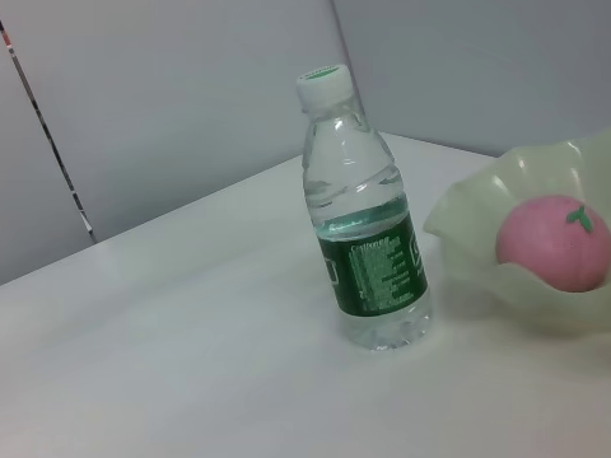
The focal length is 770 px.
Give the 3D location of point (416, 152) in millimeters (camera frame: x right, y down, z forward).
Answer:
(116, -81, 811)

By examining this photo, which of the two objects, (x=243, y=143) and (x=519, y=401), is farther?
(x=243, y=143)

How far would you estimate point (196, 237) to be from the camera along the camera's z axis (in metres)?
0.768

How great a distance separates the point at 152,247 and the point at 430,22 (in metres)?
0.353

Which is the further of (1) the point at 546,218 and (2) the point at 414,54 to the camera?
(2) the point at 414,54

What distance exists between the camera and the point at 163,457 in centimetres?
45.4

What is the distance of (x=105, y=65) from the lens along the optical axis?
82.4cm

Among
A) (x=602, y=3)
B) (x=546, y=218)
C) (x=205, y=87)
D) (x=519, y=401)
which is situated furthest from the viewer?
(x=205, y=87)

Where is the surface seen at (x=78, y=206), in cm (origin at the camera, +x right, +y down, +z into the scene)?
(-25.6, -2.5, 86.0)

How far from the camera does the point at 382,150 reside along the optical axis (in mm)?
457

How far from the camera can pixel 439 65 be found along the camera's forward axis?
2.497ft

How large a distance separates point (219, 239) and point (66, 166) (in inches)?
8.66

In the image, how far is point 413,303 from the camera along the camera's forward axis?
47.8 cm

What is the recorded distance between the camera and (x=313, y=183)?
0.456 metres

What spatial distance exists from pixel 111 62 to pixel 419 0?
0.331 m

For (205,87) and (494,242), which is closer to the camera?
(494,242)

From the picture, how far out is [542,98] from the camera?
659 mm

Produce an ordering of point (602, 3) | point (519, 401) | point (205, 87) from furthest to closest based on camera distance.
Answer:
point (205, 87)
point (602, 3)
point (519, 401)

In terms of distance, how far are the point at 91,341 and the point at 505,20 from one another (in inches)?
17.13

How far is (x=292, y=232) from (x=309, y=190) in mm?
254

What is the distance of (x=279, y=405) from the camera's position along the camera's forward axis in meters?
0.469

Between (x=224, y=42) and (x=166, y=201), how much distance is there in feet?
0.639

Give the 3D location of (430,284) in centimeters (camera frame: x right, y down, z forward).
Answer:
(8.9, 3.9, 55.1)
